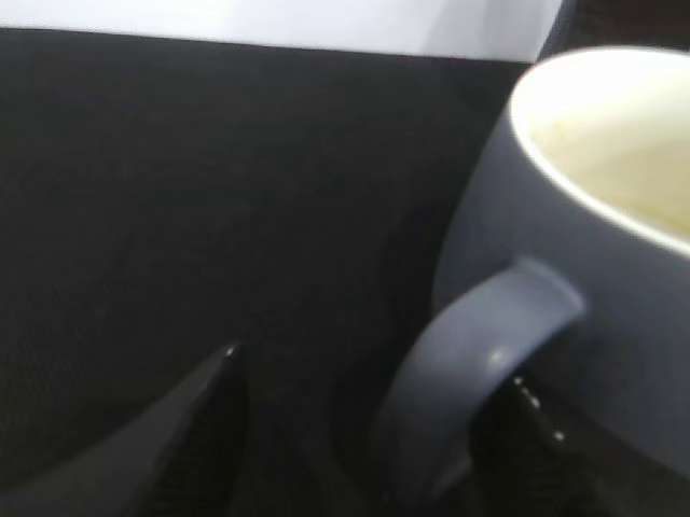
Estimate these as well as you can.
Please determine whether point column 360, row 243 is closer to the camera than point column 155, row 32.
yes

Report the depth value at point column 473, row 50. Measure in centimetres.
30.7 centimetres

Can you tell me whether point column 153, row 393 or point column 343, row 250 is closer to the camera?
point column 153, row 393

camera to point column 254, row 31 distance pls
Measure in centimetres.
30.4 centimetres

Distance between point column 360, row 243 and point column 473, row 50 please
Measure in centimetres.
17.7 centimetres

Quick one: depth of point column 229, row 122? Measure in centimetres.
24.1 centimetres

